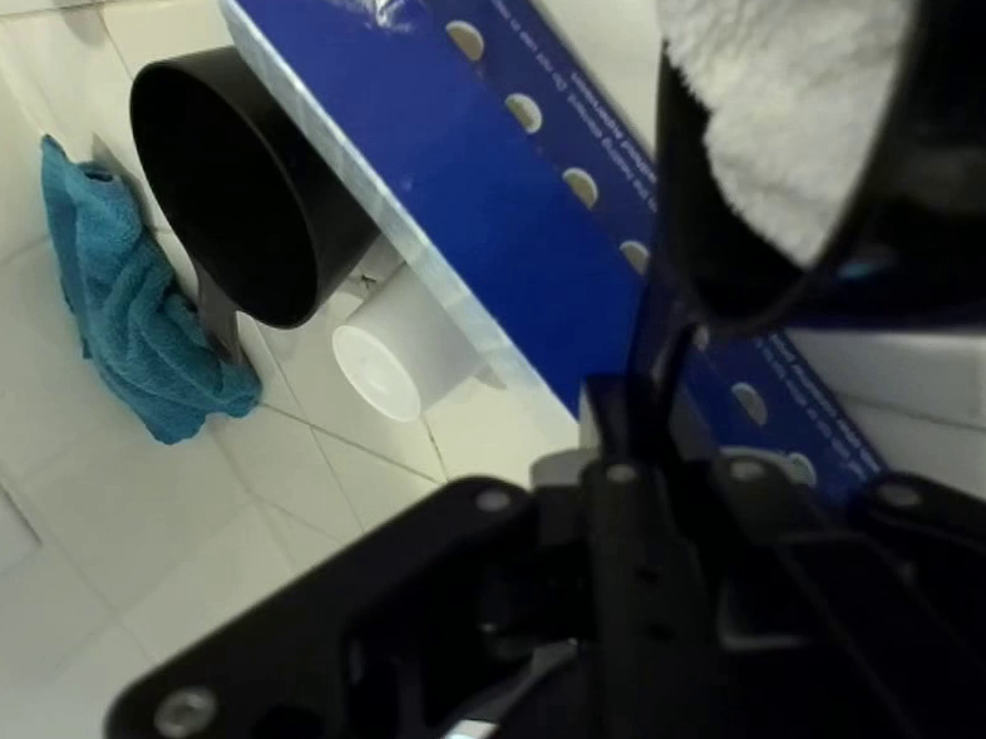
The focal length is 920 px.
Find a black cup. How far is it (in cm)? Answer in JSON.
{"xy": [274, 230], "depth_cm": 34.6}
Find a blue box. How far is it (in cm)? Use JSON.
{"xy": [397, 104], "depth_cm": 18.8}
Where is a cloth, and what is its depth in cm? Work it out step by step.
Position in the image: (162, 372)
Edges: (41, 175), (205, 417)
Size in pixels = sqrt((205 - 41)^2 + (417 - 175)^2) = 292 px
True size ≈ 16.0 cm
Distance = focal length * true size / size in pixels = 920 * 16.0 / 292 = 50.4 cm
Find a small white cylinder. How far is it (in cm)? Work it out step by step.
Position in the image: (402, 349)
Edges: (363, 304), (439, 398)
Size in pixels = sqrt((439 - 363)^2 + (398 - 304)^2) = 121 px
True size ≈ 3.8 cm
Distance = focal length * true size / size in pixels = 920 * 3.8 / 121 = 28.9 cm
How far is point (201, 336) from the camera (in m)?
0.49
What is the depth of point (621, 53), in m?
0.21
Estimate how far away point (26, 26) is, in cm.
43.1
